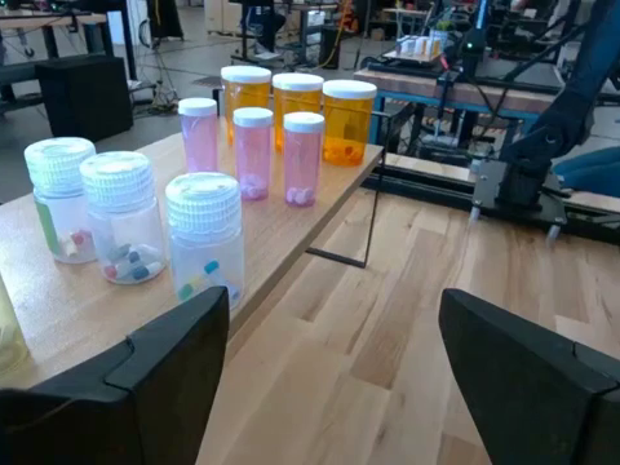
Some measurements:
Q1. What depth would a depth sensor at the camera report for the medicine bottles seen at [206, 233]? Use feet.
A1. 0.6 ft.

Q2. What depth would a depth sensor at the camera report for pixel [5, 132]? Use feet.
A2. 10.8 ft.

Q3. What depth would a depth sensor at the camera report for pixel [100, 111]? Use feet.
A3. 10.4 ft.

